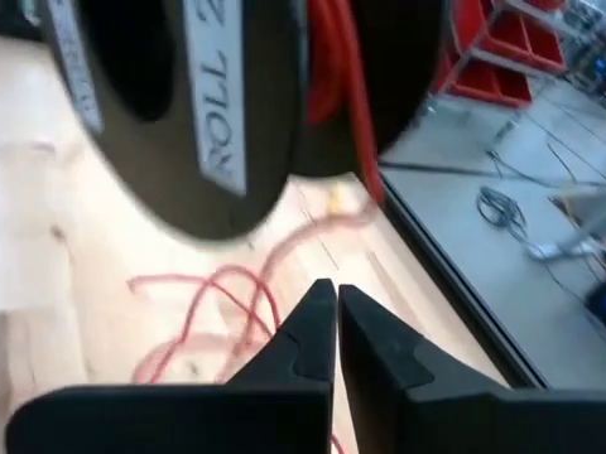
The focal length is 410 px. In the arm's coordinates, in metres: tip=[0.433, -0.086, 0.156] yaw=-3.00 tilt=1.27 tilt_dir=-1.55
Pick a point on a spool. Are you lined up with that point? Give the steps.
Spool: at (196, 102)
Where the gripper would land, going straight down: below the image
Offset right in the image ≈ -0.044 m
Offset up in the image ≈ -0.019 m, after correcting for the viewing angle (in raw pixels, the point is above the landing spot)
Image right, in the arm's axes = (cos(yaw), sin(yaw)) = (cos(-3.00), sin(-3.00)) = (-0.990, -0.141)
Image up, in the arm's axes = (-sin(yaw), cos(yaw)) = (0.141, -0.990)
Move = offset right * image right + offset up * image up = -0.044 * (-0.990, -0.141) + (-0.019) * (0.141, -0.990) = (0.041, 0.025) m
Goal = tip + move = (0.433, -0.086) + (0.041, 0.025) = (0.474, -0.061) m
Length of the move = sqrt(0.041^2 + 0.025^2) = 0.048 m
Lined up (within 0.02 m)? 0.048 >= 0.02, so no
